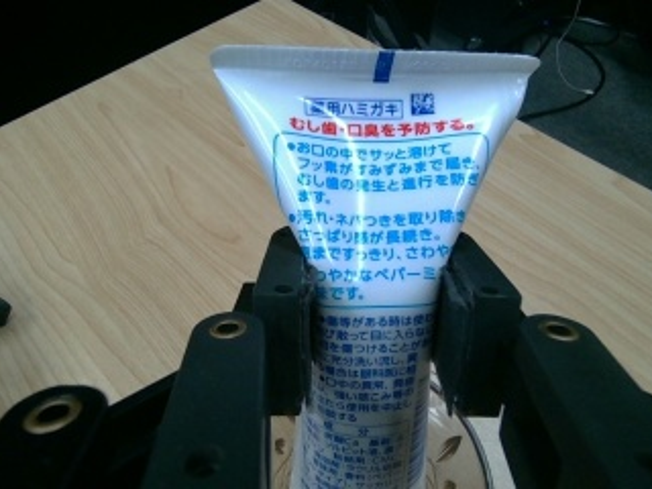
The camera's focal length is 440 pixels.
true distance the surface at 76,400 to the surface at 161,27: 60.6 cm
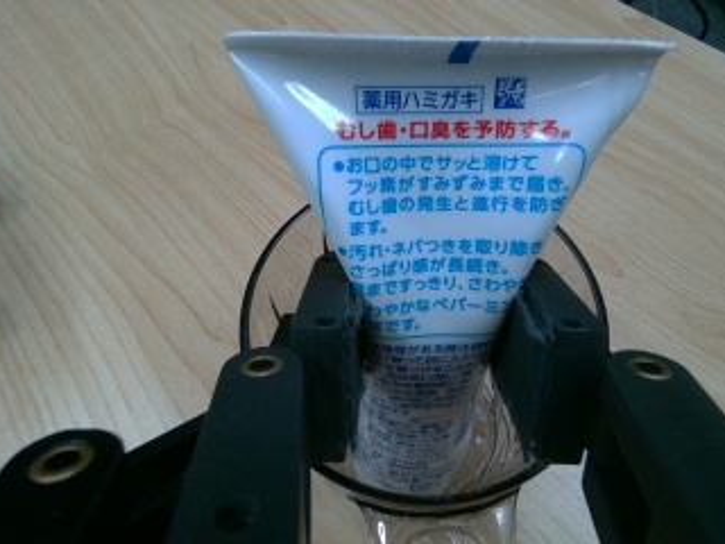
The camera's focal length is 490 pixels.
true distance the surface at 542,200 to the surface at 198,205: 20.9 cm
